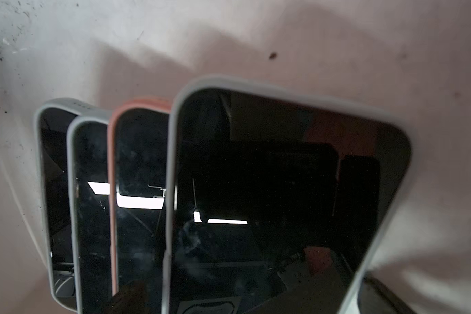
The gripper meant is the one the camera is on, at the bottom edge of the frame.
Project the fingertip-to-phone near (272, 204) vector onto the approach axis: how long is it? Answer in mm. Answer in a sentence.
Looking down the gripper's axis, the fingertips are behind the phone near (272, 204) by 7 mm.

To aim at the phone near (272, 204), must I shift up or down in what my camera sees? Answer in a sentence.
To point straight at the phone near (272, 204), the robot's hand shifts in its camera picture up.

